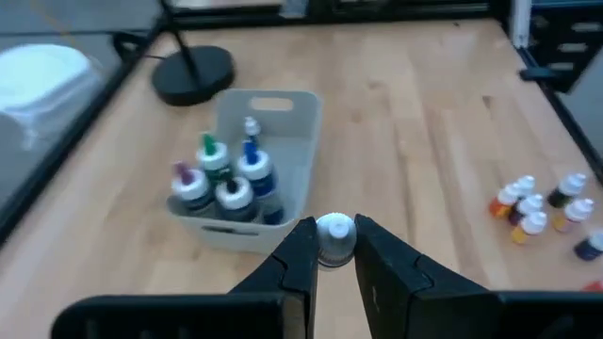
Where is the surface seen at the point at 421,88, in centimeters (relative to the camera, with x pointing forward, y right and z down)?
(49.9, 19.3, -14.0)

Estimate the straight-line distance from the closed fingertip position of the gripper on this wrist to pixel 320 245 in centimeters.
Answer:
1.1

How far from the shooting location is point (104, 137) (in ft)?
1.588

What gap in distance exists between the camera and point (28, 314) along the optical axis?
0.320 meters

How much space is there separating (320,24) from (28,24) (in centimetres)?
333.9

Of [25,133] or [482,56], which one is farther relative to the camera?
[25,133]

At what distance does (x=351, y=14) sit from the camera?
638 mm

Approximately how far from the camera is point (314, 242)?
0.085 metres

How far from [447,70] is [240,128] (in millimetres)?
368

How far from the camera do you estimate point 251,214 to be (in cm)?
29.0

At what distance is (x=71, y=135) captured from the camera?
0.475m

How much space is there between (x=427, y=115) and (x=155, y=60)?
0.532 m

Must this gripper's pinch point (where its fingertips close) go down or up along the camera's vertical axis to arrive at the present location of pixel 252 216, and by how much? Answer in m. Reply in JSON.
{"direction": "down", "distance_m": 0.022}

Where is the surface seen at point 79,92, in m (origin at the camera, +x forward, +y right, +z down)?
(1.055, -0.783, -0.280)

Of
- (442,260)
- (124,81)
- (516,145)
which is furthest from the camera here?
(124,81)

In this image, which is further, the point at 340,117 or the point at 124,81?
the point at 124,81

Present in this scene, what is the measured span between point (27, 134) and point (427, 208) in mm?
1290

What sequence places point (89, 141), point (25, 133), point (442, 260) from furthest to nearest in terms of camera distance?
point (25, 133)
point (89, 141)
point (442, 260)

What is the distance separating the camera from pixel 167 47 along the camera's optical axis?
0.645 metres

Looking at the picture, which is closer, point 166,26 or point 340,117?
point 340,117

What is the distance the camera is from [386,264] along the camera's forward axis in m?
0.071

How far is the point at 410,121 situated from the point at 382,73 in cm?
12.6

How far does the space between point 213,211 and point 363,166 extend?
206 mm

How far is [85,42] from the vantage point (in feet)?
7.909

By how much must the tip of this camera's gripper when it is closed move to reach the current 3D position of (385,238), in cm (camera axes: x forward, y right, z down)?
(-2.4, 1.3, -0.1)

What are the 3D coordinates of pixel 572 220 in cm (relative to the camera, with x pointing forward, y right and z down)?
(31.2, 27.7, 4.9)

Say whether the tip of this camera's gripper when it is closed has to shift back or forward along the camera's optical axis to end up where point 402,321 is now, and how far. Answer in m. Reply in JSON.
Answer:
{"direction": "back", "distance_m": 0.045}
